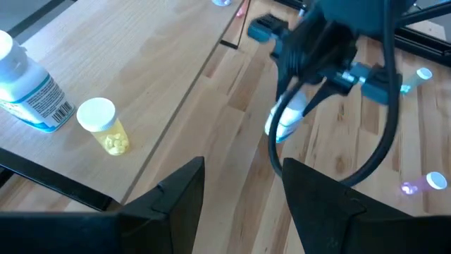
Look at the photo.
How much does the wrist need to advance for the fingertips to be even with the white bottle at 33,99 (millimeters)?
78mm.

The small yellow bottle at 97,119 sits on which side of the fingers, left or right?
Left.

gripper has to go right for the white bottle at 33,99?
No.

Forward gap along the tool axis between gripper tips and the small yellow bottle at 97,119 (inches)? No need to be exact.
2in.

